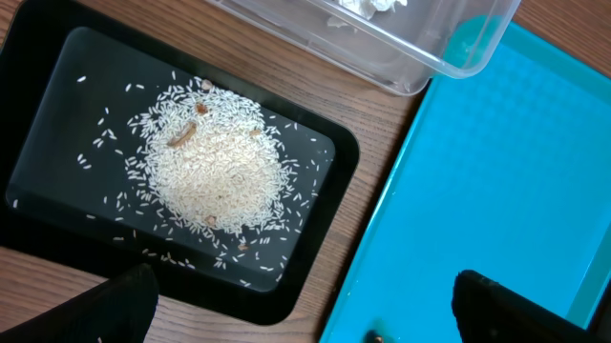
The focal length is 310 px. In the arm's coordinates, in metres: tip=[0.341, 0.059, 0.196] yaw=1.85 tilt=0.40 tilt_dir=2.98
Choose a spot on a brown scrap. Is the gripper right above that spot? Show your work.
Brown scrap: at (177, 142)
Where the gripper would land: (267, 188)
Offset right in the image ≈ -0.079 m
Offset up in the image ≈ 0.043 m
Image right, in the arm's axes = (cos(yaw), sin(yaw)) = (cos(1.85), sin(1.85)) = (-0.276, 0.961)
Image up, in the arm's axes = (-sin(yaw), cos(yaw)) = (-0.961, -0.276)
Move = offset right * image right + offset up * image up = -0.079 * (-0.276, 0.961) + 0.043 * (-0.961, -0.276) = (-0.020, -0.088) m
New position = tip + move = (0.341, 0.059) + (-0.020, -0.088) = (0.321, -0.029) m
Distance to move = sqrt((-0.020)^2 + (-0.088)^2) = 0.090 m
Lined up (within 0.02 m)? 0.090 >= 0.02, so no
